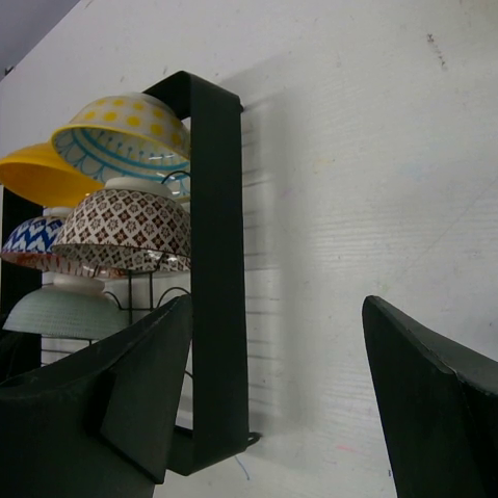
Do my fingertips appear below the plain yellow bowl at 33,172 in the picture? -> Yes.
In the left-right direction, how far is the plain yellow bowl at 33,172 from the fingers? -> Left by 9.5 inches.
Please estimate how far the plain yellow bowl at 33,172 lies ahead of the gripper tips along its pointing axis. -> 9.2 inches.
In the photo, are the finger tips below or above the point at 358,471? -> Above.
